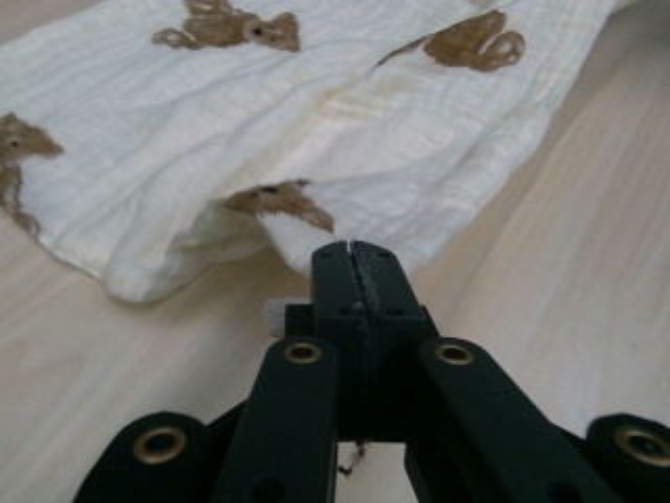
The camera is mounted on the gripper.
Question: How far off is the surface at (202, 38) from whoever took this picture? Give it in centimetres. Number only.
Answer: 25

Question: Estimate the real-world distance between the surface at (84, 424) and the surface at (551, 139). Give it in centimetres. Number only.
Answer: 25

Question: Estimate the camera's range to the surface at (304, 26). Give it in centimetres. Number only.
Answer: 27

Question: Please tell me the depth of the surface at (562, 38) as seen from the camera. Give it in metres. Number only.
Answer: 0.23

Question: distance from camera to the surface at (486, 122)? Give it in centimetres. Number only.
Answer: 22

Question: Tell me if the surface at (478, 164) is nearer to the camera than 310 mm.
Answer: yep

